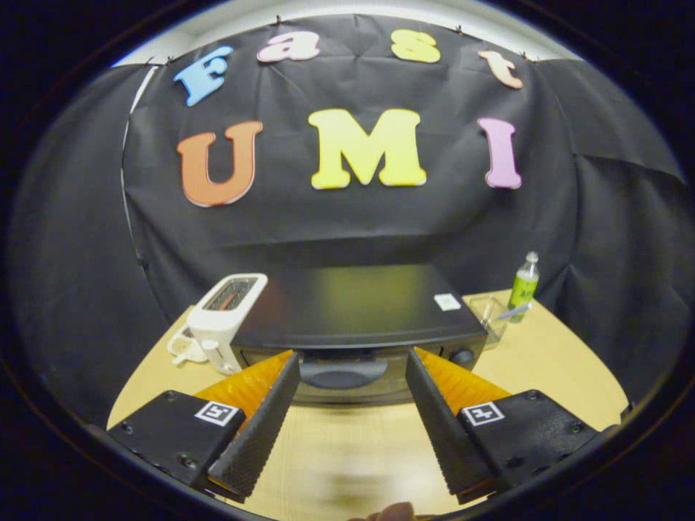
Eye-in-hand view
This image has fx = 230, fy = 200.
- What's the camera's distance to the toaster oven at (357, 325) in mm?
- 279 mm
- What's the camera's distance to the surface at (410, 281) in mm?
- 385 mm
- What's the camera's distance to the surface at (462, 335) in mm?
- 244 mm
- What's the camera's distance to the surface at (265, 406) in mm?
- 80 mm
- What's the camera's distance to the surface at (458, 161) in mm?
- 656 mm
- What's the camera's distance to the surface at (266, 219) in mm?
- 694 mm
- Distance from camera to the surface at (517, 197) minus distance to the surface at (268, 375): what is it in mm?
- 576 mm
